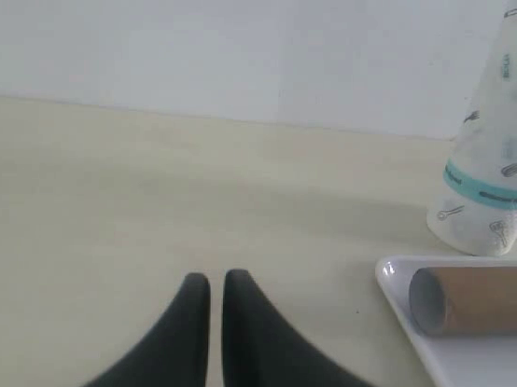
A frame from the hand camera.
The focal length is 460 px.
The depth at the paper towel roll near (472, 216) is 42 cm.
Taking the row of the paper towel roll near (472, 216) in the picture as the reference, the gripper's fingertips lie below it.
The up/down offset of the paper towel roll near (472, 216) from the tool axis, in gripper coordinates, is 9 cm down.
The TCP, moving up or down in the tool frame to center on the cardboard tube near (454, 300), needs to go 10 cm down.
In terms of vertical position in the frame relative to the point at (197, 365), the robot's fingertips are further up.
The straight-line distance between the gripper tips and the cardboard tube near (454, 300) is 25 cm.
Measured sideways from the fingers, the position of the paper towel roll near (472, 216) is 23 cm right.
